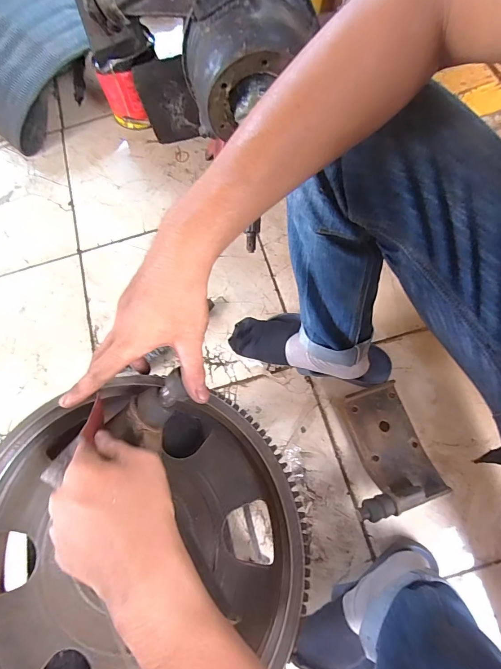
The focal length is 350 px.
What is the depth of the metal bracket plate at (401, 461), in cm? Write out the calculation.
Endpoints: (356, 392), (410, 510)
True size ≈ 22.4 cm
Apparent size = √((410 − 356)² + (510 − 392)²) = 130 px
Depth = focal length × true size / apparent size = 350 × 22.4 / 130 = 60.3 cm
